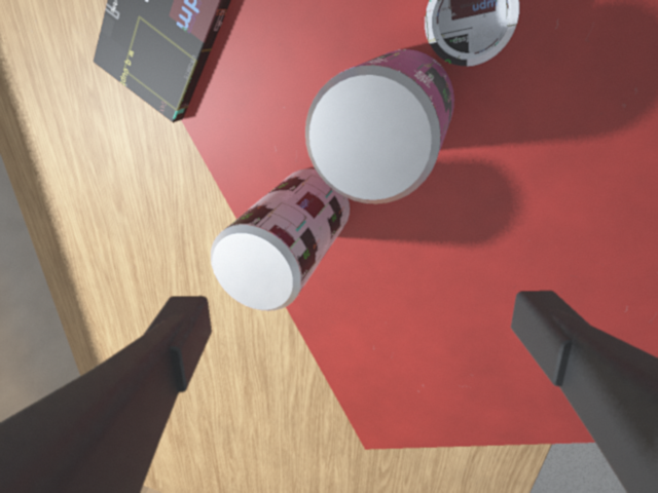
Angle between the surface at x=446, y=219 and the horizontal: 0 deg
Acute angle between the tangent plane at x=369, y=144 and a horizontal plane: 0 deg
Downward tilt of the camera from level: 56 deg
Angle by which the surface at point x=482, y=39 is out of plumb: 90 deg
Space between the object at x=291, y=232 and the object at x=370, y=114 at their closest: 0.044 m
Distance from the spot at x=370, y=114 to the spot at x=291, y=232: 0.094 m
